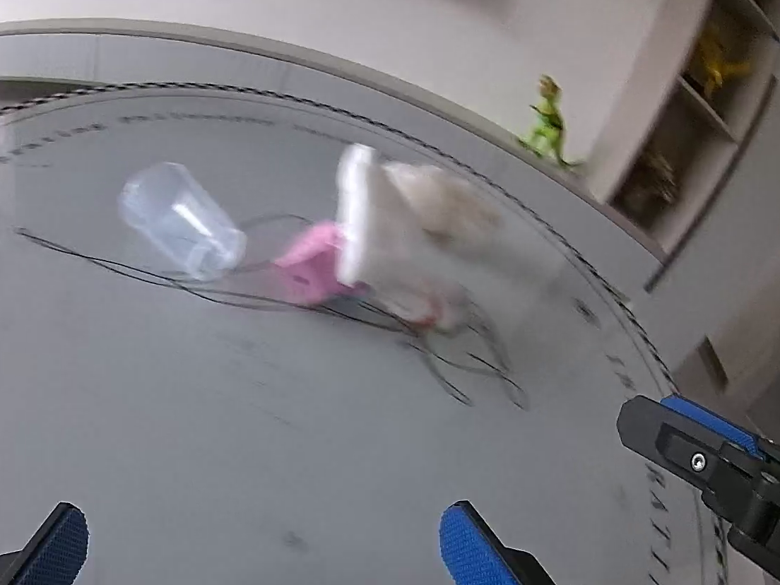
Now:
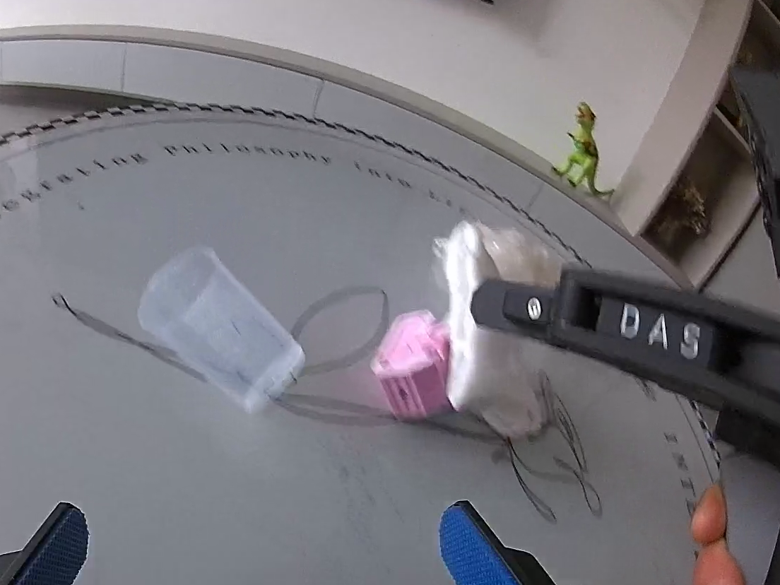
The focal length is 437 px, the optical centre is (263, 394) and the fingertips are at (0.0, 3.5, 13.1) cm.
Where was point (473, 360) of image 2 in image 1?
[360, 245]
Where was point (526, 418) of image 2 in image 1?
[429, 307]
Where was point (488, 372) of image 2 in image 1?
[374, 252]
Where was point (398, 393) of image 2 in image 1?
[298, 280]
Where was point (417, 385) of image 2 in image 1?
[315, 273]
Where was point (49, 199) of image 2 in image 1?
[19, 161]
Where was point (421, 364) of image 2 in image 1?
[314, 252]
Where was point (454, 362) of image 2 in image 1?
[341, 246]
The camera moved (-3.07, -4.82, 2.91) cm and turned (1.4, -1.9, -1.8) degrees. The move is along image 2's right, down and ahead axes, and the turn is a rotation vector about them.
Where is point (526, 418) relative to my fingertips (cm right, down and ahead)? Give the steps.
Match in image 1: (429, 307)
Lens distortion: too large to triangulate
Depth ≈ 17.9 cm
Right of the camera ≈ 12.4 cm
Down from the camera ≈ 1.2 cm
Offset = (right, down, depth) − fingertips = (12.4, 1.2, 17.9) − (0.0, 3.5, 13.1) = (12.4, -2.3, 4.8) cm
Would the fingertips close on that exact spot? no
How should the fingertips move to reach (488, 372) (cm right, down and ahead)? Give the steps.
Match in image 1: (374, 252)
Lens distortion: large, but it mostly cancels out here
With the camera's turn undone = (374, 252) rotated by (-1.4, 1.9, 1.8) degrees = (393, 266)
Shift in y = 266 − 372 = -106 px
Pixels from centre = 266 − 394 = -128 px
Depth = (focal length × move down − pixels from centre × move ahead) ÷ shift = (437 × (-4.82) − (-128) × 2.91) ÷ (-106) = (-2106.34 − (-372.48)) ÷ (-106) = -1733.86 ÷ (-106) = 16.4 cm
Right of the camera ≈ 9.3 cm
Down from the camera ≈ -0.9 cm
Offset = (right, down, depth) − fingertips = (9.3, -0.9, 16.4) − (0.0, 3.5, 13.1) = (9.3, -4.4, 3.3) cm
Would the fingertips close on that exact spot? no
